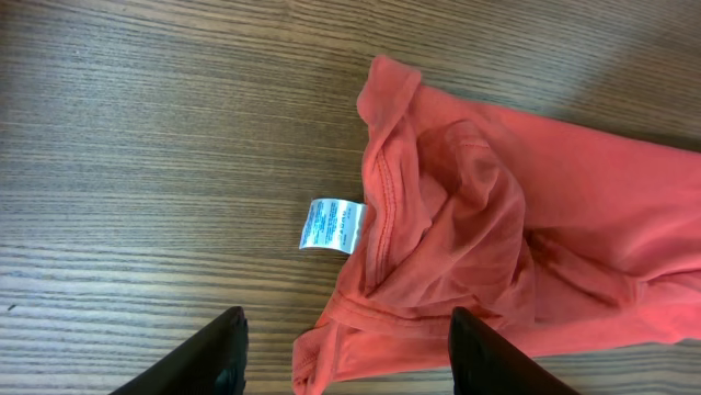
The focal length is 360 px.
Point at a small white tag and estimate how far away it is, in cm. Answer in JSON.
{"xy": [336, 215], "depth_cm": 21.8}
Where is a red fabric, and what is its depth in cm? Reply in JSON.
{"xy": [531, 226], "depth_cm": 24.2}
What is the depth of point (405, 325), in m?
0.224
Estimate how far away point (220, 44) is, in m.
0.185
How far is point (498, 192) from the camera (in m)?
0.212
